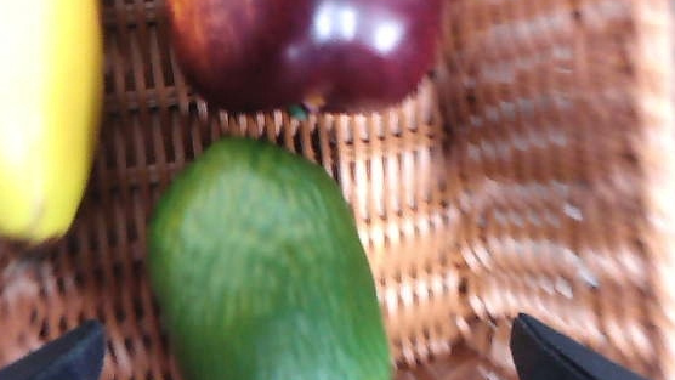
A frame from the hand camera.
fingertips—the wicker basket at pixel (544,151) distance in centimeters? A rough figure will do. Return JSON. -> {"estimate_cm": 8}
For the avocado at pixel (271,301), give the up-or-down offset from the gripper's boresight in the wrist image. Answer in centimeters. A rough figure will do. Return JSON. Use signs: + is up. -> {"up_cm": 1}
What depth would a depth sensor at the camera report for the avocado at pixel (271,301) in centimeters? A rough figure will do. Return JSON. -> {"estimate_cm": 12}
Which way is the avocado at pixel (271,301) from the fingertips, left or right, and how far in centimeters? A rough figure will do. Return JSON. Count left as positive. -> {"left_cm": 1}
